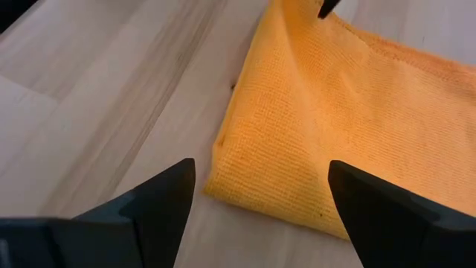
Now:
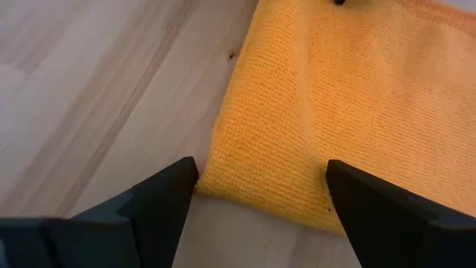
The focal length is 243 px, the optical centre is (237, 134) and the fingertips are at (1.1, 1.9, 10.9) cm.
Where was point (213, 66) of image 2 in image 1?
[216, 95]
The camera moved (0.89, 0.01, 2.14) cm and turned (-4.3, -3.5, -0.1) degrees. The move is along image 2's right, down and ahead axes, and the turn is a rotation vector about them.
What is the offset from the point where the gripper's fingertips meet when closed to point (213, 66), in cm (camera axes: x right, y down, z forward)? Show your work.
Match in image 1: (216, 95)
Lens distortion: small
With the camera's turn undone = (216, 95) rotated by (4.3, 3.5, 0.1) degrees = (231, 76)
Disparity in x = 231 - 213 = 18 px
Pixels from centre = 231 - 237 = -6 px
Depth = (focal length * move right - pixels from centre * move ahead) / disparity = (243 * 0.89 - (-6) * 2.14) / 18 = (216.27 - (-12.84)) / 18 = 229.11 / 18 = 12.7 cm
Right of the camera = (x - centre x) * depth / focal length = (213 - 237) * 12.7 / 243 = -1.3 cm
Down from the camera = (y - centre y) * depth / focal length = (66 - 134) * 12.7 / 243 = -3.6 cm
Offset = (right, down, depth) - fingertips = (-1.3, -3.6, 12.7) - (1.1, 1.9, 10.9) = (-2.4, -5.5, 1.8) cm
Is that point where the fingertips would close? no
